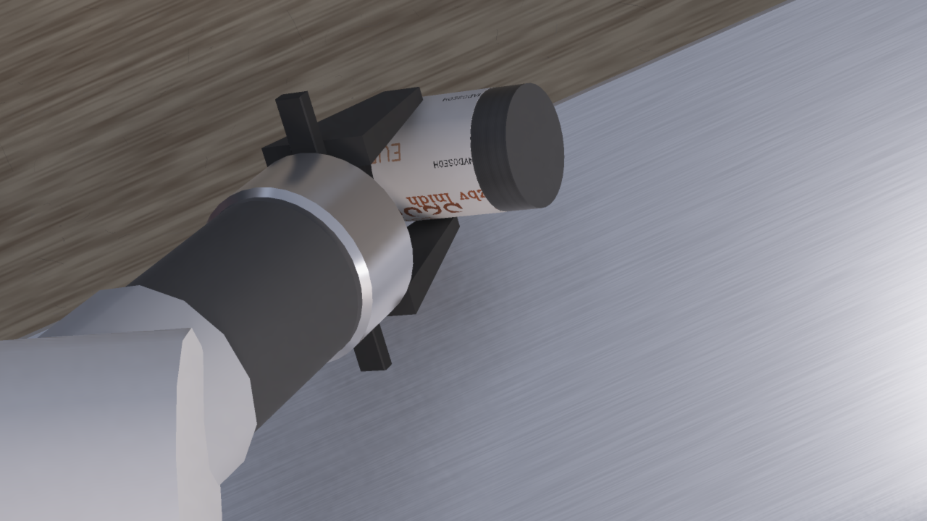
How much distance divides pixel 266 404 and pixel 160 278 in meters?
0.05

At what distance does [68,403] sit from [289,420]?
0.47 meters

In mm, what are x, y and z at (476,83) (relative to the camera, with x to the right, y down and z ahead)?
(12, -152, 1785)

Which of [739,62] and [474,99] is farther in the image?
[739,62]

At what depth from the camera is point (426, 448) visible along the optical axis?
1023 millimetres

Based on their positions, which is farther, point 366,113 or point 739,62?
point 739,62

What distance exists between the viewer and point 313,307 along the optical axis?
67.7 centimetres

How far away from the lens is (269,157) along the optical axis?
29.54 inches

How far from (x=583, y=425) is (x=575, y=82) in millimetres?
797

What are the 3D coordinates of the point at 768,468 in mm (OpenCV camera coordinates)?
(150, 102, 1021)

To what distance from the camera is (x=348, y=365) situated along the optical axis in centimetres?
102.7

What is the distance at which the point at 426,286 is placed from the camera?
0.77 metres

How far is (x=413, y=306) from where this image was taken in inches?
29.57

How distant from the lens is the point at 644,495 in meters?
1.02

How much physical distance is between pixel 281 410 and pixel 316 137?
0.32m

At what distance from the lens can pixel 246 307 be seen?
25.65 inches

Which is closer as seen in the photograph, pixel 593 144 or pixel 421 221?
pixel 421 221
